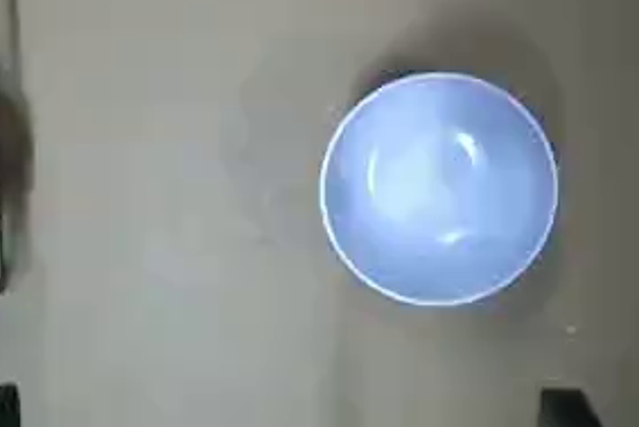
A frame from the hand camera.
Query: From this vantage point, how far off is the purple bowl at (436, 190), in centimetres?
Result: 54.0 centimetres
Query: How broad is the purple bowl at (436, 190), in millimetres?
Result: 138 millimetres
